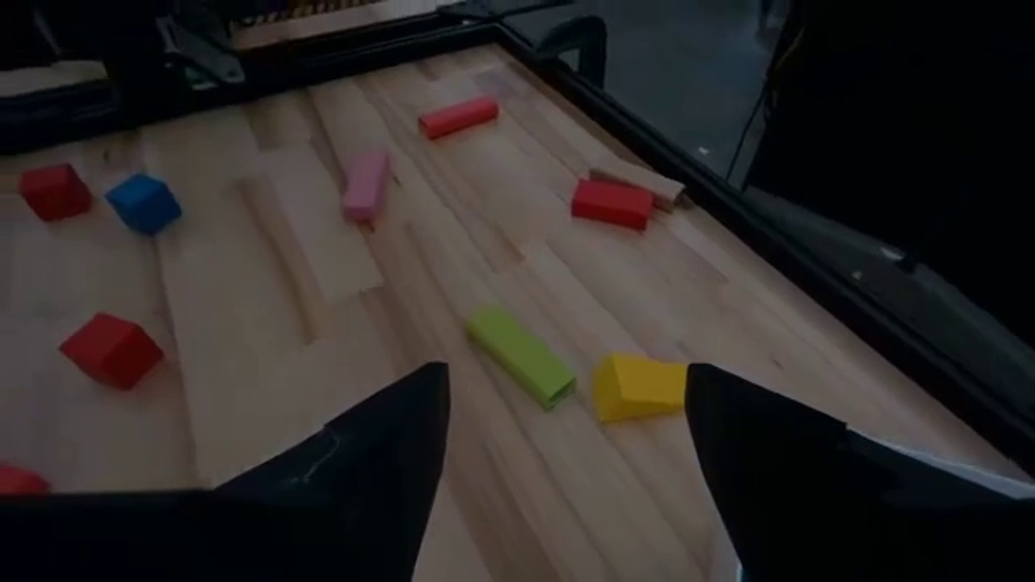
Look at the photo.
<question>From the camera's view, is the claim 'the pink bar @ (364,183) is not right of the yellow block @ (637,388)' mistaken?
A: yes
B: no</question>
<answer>B</answer>
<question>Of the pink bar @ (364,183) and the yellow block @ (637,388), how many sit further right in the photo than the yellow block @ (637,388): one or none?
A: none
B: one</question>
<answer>A</answer>
